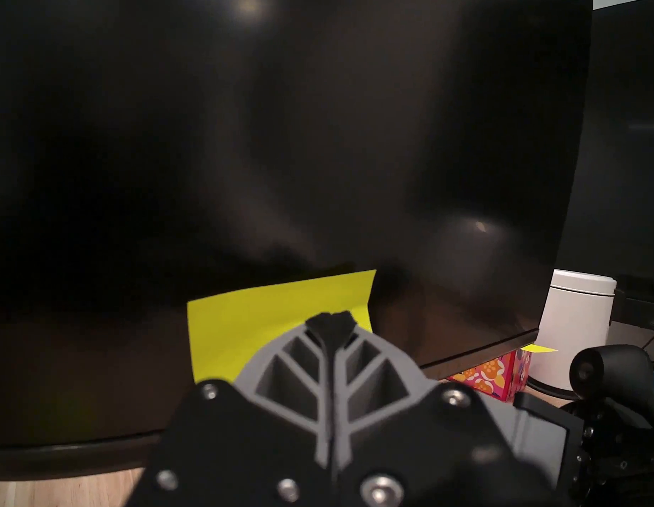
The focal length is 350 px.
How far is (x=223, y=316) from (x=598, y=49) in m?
1.384

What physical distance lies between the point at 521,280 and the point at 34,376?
266mm

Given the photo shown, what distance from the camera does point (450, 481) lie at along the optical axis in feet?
0.171

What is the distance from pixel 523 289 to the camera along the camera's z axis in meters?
0.241

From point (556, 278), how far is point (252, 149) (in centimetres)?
80.6

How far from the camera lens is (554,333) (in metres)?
0.701

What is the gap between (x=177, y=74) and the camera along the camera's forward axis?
0.089 m

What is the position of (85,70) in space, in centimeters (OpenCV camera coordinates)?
(-6.1, -4.5, 7.6)

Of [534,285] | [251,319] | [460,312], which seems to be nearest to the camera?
[251,319]

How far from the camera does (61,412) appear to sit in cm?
9.1

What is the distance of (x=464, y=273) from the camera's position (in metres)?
0.193

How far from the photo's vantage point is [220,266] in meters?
0.111

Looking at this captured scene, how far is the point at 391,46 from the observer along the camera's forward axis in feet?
0.422

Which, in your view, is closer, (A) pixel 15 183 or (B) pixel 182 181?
(A) pixel 15 183

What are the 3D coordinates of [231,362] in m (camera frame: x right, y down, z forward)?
(-0.033, 0.038, 0.121)

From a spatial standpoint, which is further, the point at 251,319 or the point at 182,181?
the point at 251,319

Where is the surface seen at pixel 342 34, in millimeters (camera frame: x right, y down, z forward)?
(6, -78, 115)

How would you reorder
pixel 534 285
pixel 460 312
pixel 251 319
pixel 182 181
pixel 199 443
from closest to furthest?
pixel 199 443, pixel 182 181, pixel 251 319, pixel 460 312, pixel 534 285

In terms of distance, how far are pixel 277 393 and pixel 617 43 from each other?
1382mm

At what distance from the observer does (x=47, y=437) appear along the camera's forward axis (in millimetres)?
89

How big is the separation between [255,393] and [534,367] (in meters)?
0.845

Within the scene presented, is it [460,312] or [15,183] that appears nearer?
[15,183]

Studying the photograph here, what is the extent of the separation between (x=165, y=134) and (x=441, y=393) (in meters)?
0.095
